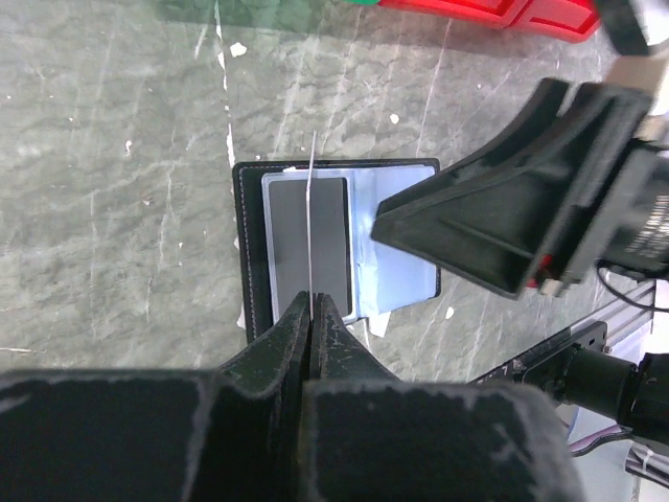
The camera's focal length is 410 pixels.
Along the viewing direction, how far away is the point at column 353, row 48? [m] Approximately 0.246m.
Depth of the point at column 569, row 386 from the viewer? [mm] Approximately 436mm.
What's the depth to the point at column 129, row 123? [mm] Approximately 180mm.
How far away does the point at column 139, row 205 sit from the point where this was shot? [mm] Approximately 187mm.
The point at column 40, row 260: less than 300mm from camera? Yes.
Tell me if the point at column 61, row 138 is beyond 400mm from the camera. No.
